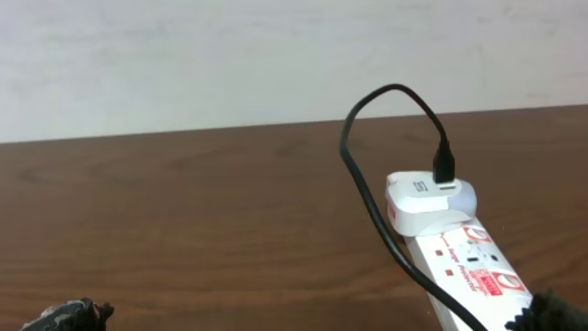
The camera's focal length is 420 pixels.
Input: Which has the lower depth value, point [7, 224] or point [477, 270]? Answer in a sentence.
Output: Between point [7, 224] and point [477, 270], the one closer to the camera is point [477, 270].
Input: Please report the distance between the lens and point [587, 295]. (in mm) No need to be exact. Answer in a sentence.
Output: Seen from the camera, point [587, 295] lies at a depth of 300 millimeters.
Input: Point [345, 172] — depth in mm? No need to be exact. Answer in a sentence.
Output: Point [345, 172] sits 479 millimeters from the camera.
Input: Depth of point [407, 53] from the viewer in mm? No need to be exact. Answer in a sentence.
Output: Point [407, 53] appears at a camera distance of 590 millimeters.
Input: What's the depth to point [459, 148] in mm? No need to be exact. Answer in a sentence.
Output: The depth at point [459, 148] is 514 millimeters.
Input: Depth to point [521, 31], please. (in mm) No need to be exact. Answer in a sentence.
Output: The depth of point [521, 31] is 578 millimeters.
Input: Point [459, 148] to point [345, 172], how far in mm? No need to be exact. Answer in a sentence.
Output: The real-world distance between point [459, 148] and point [345, 172] is approximately 152 millimeters.
